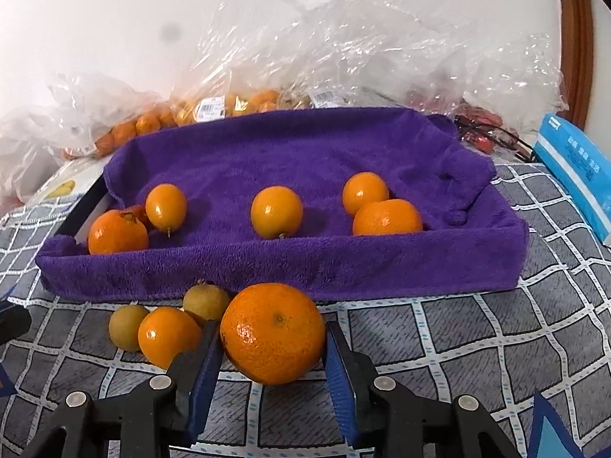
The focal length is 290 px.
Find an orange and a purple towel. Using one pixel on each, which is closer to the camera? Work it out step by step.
Orange: at (273, 334), depth ≈ 9.9 cm
Purple towel: at (471, 245), depth ≈ 12.5 cm
Depths: 9.9 < 12.5
Closer to the camera: orange
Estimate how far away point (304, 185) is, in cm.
22.6
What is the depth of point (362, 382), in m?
0.08
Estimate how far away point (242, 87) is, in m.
0.35
